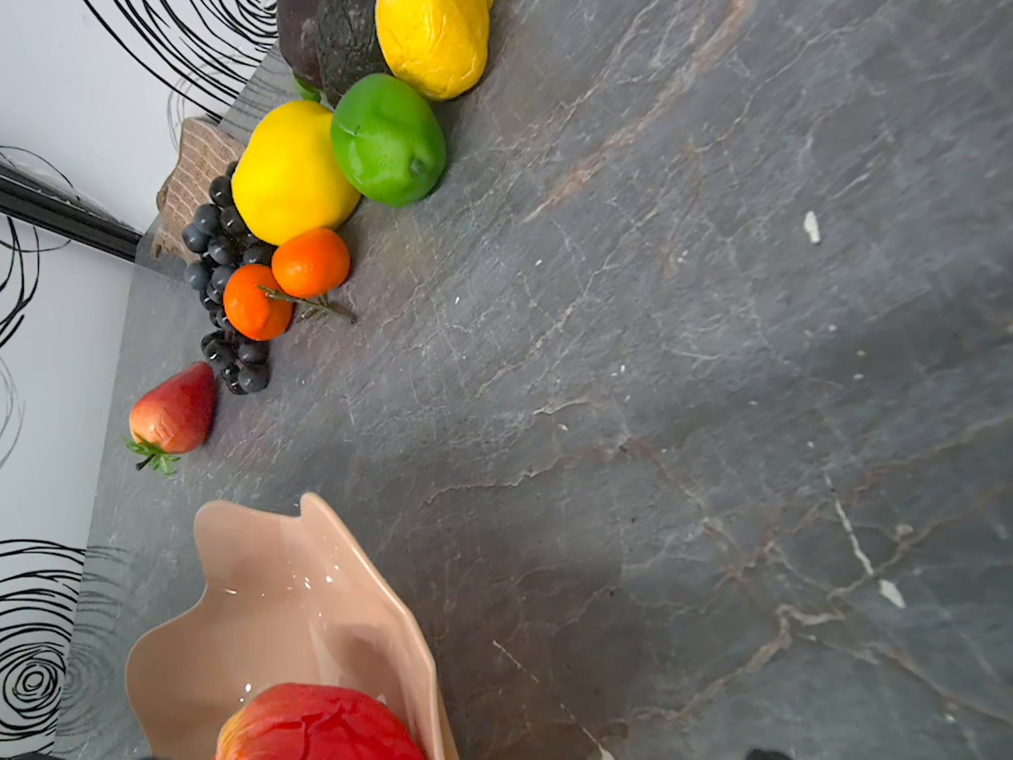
<question>Which side should I shove the lemon seen at (295, 197) from, left or right, so it slides out of the frame across the more distant side edge?</question>
<answer>left</answer>
<question>If this photo were mirrored side-to-side, on which side of centre would the lemon seen at (295, 197) be: left or right?</question>
<answer>right</answer>
